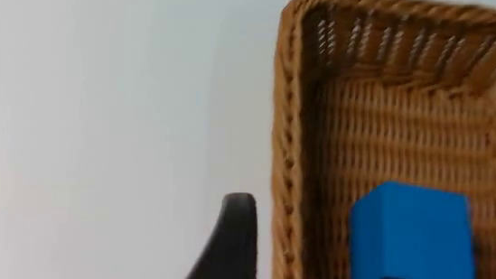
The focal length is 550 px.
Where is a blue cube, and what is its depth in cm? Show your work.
Pixel: (410, 232)
Edges: (350, 230), (472, 230)
Apparent size = 472 − 350 = 122 px
Physical size ≈ 7.2 cm
Distance = focal length × physical size ÷ apparent size = 550 × 7.2 ÷ 122 = 32.5 cm
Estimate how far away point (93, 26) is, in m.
0.44
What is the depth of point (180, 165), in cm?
38.9
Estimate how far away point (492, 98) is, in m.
0.41
